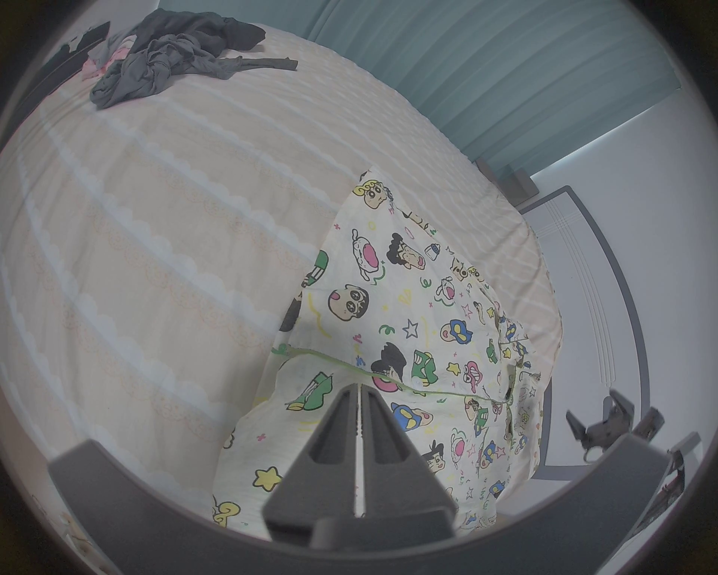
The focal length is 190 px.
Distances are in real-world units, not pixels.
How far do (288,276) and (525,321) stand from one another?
0.597 m

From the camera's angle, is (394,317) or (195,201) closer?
(195,201)

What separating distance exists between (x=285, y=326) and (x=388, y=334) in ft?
0.348

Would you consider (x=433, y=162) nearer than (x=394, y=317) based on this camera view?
No

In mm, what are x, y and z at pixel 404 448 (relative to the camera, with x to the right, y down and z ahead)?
(15, 53, 53)

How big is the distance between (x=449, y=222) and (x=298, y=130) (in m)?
0.339

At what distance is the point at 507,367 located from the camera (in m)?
0.325

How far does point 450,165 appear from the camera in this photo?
595 mm

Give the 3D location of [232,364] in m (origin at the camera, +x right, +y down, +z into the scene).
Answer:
(-0.093, 0.056, 0.123)

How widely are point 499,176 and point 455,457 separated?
1.820 metres

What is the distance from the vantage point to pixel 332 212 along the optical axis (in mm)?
217

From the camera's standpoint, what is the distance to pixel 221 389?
11.3 cm

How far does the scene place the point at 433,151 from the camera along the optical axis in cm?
55.4

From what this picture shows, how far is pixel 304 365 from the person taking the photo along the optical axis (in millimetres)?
132

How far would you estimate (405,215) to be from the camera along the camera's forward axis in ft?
0.915

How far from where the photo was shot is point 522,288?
18.77 inches

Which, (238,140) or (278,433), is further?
(238,140)

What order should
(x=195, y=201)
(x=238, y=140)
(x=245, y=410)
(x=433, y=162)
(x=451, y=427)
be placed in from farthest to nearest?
(x=433, y=162) > (x=451, y=427) > (x=238, y=140) > (x=195, y=201) > (x=245, y=410)

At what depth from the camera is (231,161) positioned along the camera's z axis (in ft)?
0.545

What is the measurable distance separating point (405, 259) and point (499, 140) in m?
1.548

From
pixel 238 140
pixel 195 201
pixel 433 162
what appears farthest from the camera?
pixel 433 162

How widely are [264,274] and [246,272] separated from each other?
0.052ft

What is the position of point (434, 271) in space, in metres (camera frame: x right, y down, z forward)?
(0.109, -0.024, 0.269)
